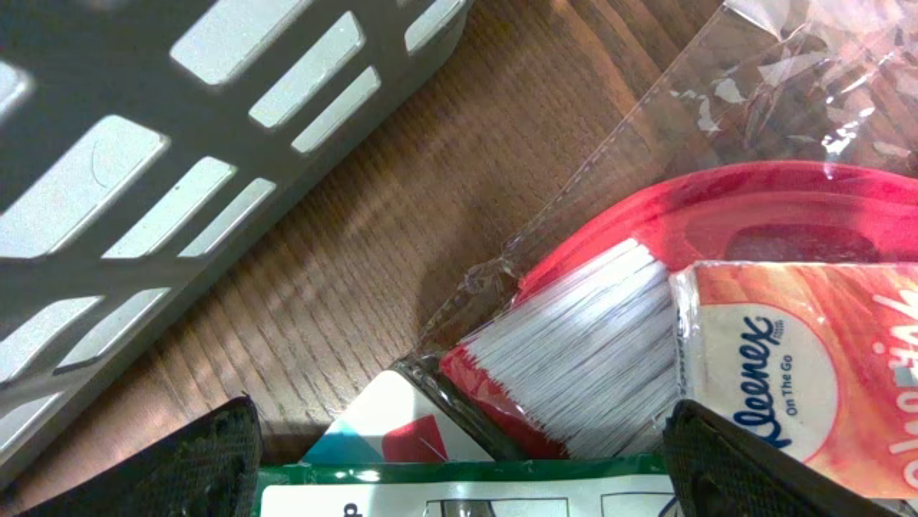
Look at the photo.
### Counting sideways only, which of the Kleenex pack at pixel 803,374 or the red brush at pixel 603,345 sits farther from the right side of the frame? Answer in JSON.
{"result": "the red brush"}

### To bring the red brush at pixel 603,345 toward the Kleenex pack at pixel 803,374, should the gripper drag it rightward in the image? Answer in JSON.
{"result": "yes"}

